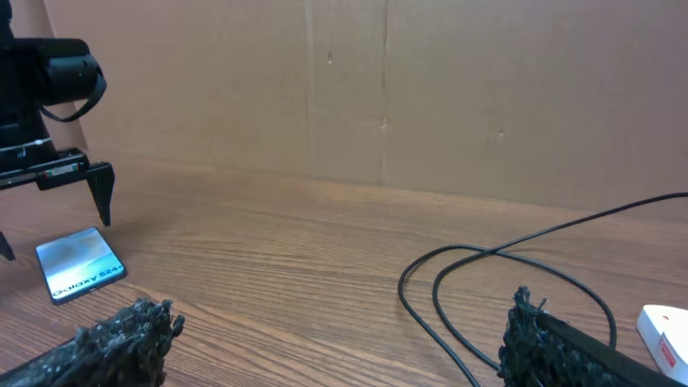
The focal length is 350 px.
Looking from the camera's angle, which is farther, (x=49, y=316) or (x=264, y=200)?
(x=264, y=200)

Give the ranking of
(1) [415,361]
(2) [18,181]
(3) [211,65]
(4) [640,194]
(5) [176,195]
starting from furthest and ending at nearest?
(3) [211,65] > (5) [176,195] > (4) [640,194] > (2) [18,181] > (1) [415,361]

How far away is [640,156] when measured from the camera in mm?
500

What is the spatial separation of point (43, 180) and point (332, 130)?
0.431m

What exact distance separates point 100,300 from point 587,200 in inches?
27.02

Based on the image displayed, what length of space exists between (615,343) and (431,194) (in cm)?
34.7

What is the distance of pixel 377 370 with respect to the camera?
0.979ft

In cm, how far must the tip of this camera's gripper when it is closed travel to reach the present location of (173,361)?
28.8

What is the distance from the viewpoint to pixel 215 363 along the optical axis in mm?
308

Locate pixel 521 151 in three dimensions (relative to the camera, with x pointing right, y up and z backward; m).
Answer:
(0.289, 0.065, -0.555)

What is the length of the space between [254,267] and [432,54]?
0.417 metres

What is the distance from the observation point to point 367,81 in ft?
1.978

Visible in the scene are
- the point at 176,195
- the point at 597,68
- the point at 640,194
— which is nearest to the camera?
the point at 597,68

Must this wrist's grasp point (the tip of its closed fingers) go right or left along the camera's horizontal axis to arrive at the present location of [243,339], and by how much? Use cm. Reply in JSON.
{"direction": "left", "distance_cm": 9.3}

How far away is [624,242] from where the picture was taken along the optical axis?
0.465 metres

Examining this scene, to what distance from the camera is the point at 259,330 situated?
342 mm

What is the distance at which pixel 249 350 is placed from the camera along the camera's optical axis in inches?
12.63

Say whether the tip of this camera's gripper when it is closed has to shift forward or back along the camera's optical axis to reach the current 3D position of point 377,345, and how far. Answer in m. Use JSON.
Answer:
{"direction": "forward", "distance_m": 0.227}

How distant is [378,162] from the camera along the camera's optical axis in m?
0.650

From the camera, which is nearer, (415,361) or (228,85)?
(415,361)

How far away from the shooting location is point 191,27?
2.240 ft

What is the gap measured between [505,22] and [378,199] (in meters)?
0.328

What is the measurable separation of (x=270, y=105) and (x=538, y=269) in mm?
533

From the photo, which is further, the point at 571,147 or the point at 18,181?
the point at 571,147

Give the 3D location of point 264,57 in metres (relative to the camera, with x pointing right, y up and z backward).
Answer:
(-0.143, 0.252, -0.653)

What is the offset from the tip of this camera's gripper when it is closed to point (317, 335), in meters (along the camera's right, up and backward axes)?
(-0.022, -0.103, -0.240)

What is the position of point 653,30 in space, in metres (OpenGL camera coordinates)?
(0.399, 0.206, -0.443)
